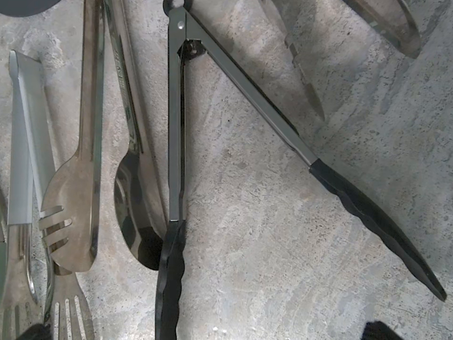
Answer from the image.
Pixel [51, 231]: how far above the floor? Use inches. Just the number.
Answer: 1.2
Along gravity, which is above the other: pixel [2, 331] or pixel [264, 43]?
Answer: pixel [2, 331]
